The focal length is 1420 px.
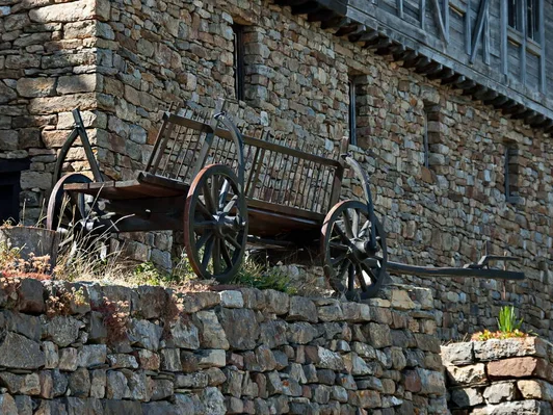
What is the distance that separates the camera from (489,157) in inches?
802

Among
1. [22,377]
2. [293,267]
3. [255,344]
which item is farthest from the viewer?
[293,267]

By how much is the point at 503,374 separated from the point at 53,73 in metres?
5.32

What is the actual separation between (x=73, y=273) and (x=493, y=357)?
5788 mm

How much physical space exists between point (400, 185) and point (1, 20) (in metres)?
6.32

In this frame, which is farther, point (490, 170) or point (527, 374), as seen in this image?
point (490, 170)

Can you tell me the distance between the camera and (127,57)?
13.5m

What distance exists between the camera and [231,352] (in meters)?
10.2

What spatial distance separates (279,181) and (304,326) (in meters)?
3.99

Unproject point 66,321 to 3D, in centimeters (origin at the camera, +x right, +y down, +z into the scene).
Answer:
(-128, 70, 860)

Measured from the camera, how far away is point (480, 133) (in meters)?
20.3

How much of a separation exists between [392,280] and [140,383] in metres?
7.21

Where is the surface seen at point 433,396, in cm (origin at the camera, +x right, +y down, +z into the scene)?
(143, 172, 1285)

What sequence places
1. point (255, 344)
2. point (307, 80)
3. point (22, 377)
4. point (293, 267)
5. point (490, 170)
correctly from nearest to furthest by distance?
point (22, 377) < point (255, 344) < point (293, 267) < point (307, 80) < point (490, 170)

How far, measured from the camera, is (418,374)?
12.6 meters

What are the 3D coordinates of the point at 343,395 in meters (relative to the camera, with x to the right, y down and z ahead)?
(0.54, 1.52, 11.46)

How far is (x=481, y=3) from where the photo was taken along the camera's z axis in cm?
2014

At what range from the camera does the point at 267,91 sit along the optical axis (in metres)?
15.7

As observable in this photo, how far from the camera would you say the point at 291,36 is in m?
16.3

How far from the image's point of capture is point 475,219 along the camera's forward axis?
19.7 m

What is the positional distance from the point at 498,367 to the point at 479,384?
254mm

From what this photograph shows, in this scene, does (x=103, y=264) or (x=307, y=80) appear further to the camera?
(x=307, y=80)

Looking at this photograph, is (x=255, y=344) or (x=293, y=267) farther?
(x=293, y=267)
